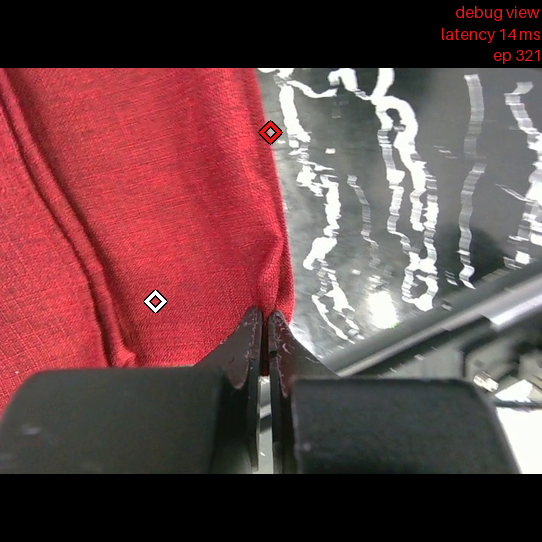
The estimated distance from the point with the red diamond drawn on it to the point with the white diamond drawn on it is 3.9 in.
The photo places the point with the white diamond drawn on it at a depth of 6.4 in.
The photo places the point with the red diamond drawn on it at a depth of 6.2 in.
